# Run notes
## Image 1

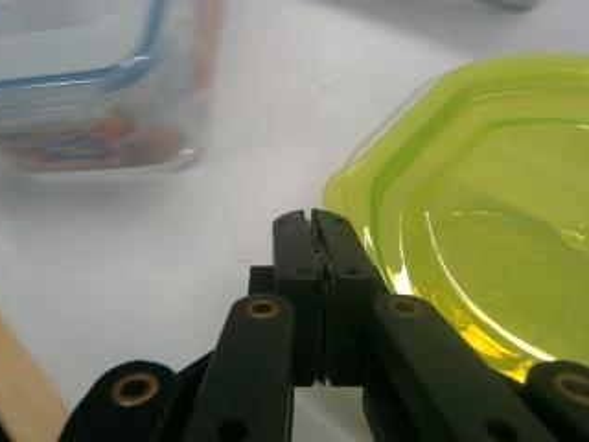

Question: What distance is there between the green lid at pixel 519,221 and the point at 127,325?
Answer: ~16.1 cm

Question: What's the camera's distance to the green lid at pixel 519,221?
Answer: ~15.2 cm

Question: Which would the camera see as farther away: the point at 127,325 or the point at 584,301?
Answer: the point at 127,325

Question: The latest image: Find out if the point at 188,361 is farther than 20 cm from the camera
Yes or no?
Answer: no

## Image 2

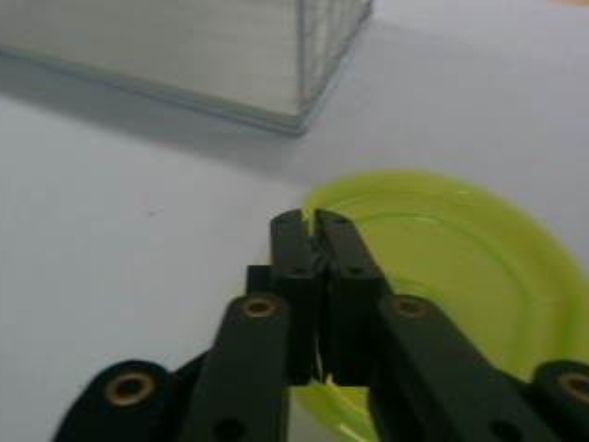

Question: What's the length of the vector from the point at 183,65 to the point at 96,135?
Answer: ~8.1 cm

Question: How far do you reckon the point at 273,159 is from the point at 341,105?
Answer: ~6.7 cm

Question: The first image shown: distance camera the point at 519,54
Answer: ~19.5 cm

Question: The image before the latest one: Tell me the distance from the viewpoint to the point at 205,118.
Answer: ~20.4 cm

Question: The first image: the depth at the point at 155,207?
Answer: ~18.7 cm

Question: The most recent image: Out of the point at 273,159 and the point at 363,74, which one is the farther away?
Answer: the point at 363,74

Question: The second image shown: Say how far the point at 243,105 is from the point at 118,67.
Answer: ~10.8 cm

